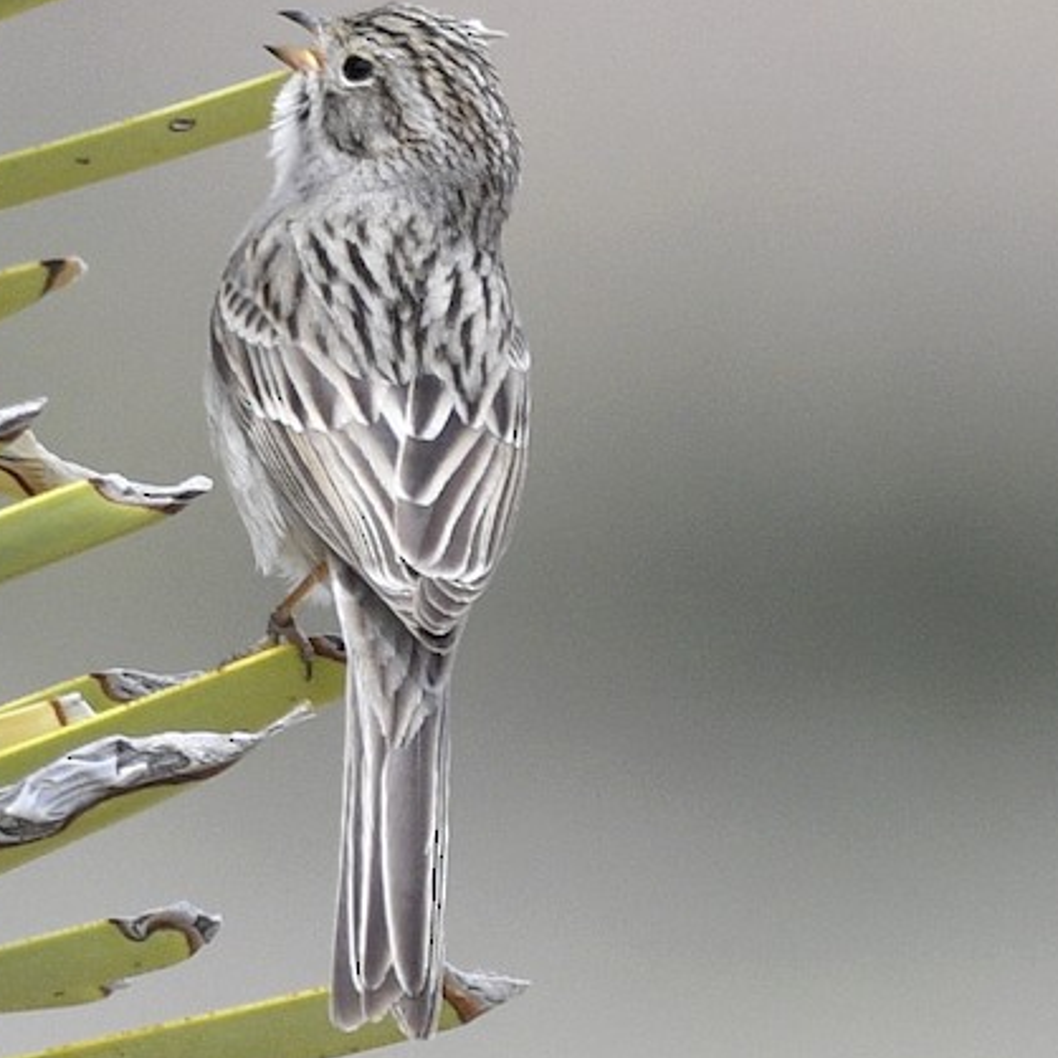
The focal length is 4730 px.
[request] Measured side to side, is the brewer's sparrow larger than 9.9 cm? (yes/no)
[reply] No
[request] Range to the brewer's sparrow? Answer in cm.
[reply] The depth is 59.7 cm.
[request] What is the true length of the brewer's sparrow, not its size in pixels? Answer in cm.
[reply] I make the brewer's sparrow about 12.8 cm.
